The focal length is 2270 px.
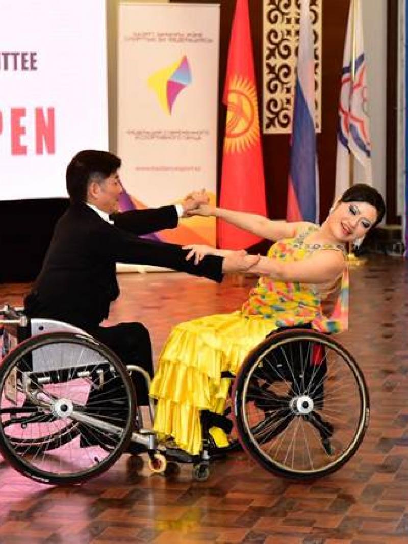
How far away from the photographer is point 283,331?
23.8 feet

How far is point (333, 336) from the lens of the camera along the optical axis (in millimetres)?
11871

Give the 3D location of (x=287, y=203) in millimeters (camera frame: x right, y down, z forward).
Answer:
(633, -519, 17208)

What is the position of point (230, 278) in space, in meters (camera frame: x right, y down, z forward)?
(0.19, 0.04, 15.89)

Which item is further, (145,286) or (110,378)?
(145,286)

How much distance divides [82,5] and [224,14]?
6.35 feet

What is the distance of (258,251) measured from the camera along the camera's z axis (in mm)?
17527

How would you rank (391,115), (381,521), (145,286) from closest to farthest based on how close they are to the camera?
(381,521) → (145,286) → (391,115)

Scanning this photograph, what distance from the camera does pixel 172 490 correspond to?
709 cm

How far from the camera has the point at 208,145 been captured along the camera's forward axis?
1649 centimetres

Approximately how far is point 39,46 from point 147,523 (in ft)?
30.2

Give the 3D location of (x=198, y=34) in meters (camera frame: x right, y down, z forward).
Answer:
(-0.04, -1.71, 16.34)

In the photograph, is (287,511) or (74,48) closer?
(287,511)

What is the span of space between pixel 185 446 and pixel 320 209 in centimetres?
1083

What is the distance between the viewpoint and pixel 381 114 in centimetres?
1834

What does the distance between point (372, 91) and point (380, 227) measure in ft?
3.61

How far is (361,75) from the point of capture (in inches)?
678

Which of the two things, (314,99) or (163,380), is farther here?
(314,99)

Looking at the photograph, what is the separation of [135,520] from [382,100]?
11998 millimetres

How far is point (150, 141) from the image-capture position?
53.4 ft

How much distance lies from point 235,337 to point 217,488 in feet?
1.61

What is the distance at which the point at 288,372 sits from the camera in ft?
23.6

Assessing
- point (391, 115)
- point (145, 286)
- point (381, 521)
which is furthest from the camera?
point (391, 115)
